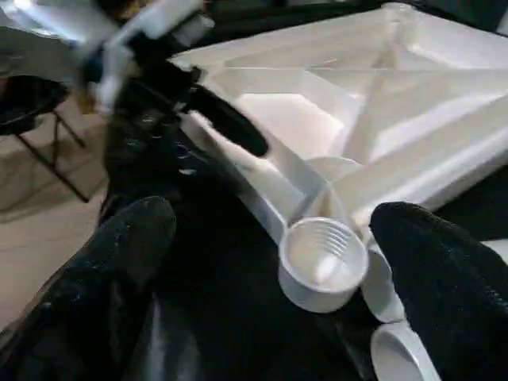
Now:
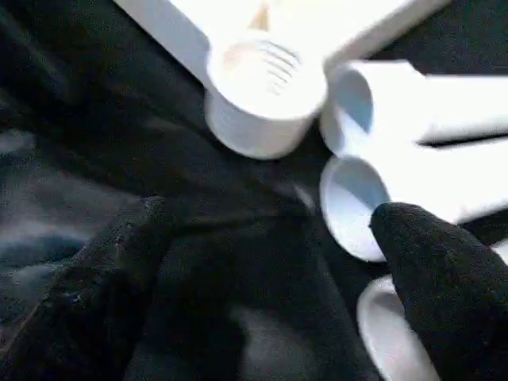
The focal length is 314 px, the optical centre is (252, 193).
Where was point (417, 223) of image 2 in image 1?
on the gripper
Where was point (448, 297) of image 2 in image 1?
on the gripper
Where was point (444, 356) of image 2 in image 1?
on the gripper
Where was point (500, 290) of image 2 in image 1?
on the gripper
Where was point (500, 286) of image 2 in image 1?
on the gripper
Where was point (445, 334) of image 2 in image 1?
on the gripper
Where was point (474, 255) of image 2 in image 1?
on the gripper
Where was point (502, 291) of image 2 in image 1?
on the gripper
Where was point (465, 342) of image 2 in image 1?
on the gripper
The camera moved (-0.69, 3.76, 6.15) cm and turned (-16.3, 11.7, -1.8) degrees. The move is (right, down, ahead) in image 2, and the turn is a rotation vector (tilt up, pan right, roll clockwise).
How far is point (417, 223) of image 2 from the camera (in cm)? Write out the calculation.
Match in image 1: it moves with the camera, so can't triangulate
Depth ≈ 7.9 cm
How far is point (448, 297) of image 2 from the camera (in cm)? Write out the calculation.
Match in image 1: it moves with the camera, so can't triangulate
Depth ≈ 6.4 cm
